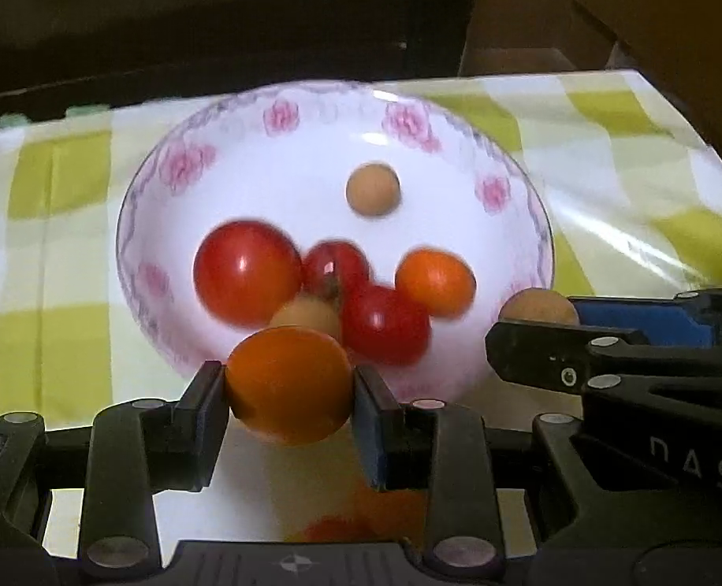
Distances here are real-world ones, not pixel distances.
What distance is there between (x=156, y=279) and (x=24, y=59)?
0.696ft

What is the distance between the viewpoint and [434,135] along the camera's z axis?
0.291 meters

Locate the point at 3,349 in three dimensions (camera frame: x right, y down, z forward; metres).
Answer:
(-0.153, 0.027, 0.222)

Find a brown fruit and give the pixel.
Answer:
(307, 315)

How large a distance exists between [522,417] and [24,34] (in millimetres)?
353

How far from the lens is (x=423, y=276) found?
0.756ft

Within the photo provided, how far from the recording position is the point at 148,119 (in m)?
0.306

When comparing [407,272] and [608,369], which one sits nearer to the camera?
[608,369]

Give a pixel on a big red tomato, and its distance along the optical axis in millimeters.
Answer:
(247, 272), 214 millimeters

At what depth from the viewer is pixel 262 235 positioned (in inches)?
8.57

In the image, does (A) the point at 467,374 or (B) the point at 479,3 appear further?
(B) the point at 479,3

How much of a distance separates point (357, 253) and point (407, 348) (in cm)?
4.6

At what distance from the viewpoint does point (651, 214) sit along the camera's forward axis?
11.94 inches

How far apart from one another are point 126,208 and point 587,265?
221 mm

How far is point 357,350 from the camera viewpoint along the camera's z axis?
0.221 meters

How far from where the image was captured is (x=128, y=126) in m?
0.302

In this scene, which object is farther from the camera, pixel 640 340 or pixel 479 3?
pixel 479 3

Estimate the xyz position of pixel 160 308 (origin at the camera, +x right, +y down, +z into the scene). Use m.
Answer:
(-0.077, 0.007, 0.218)

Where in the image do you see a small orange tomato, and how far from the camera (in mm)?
(435, 282), 230 mm

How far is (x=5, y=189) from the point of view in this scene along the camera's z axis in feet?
0.885
